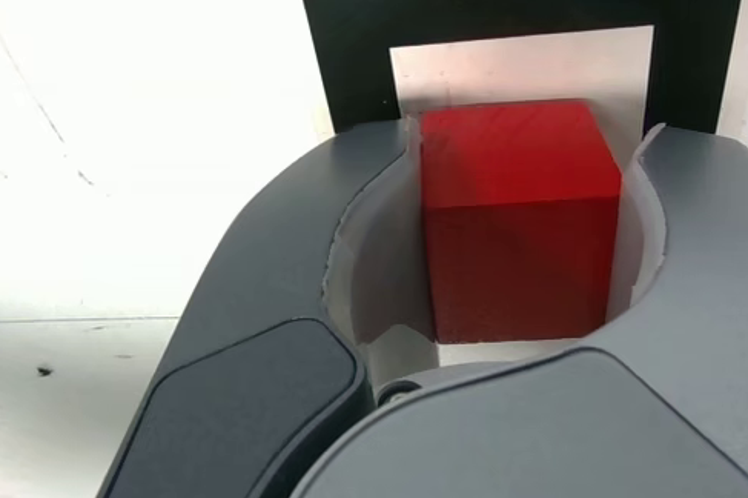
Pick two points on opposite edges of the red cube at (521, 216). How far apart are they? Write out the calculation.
Actual span ≈ 5.5 cm
Edge pixels: (517, 104), (527, 340)
Span in the image = √((527 − 517)² + (340 − 104)²) = 236 px
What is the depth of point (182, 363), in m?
0.075
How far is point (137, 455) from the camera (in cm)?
6.5
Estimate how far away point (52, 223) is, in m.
0.185
